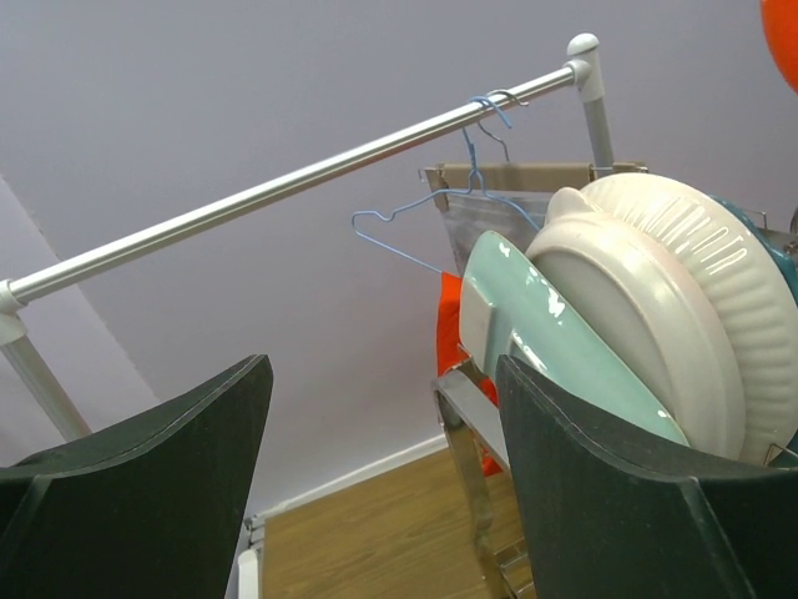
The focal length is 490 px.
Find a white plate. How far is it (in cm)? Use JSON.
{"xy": [636, 296], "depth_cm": 24.4}
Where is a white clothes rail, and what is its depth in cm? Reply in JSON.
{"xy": [580, 71], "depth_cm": 49.3}
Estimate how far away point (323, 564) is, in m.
0.733
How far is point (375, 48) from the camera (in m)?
0.628
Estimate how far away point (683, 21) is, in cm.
71.0
